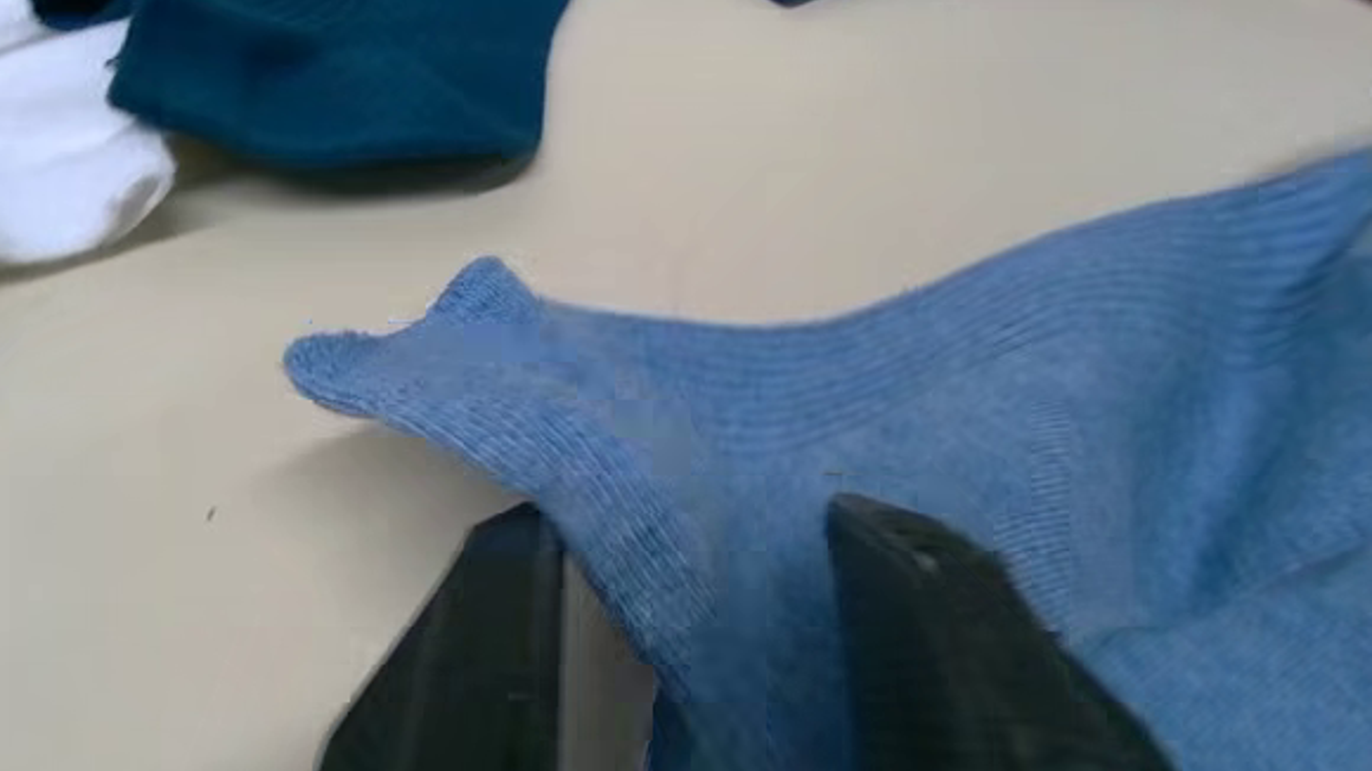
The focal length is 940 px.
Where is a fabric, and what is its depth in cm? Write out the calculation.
Location: (365, 17)
Opposite edges: (41, 18), (557, 18)
Size in pixels = 557 - 41 = 516 px
Physical size ≈ 10.7 cm
Distance = focal length · physical size / size in pixels = 940 · 10.7 / 516 = 19.5 cm
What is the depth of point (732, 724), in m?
0.093
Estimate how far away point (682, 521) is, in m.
0.096
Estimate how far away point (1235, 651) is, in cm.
11.1
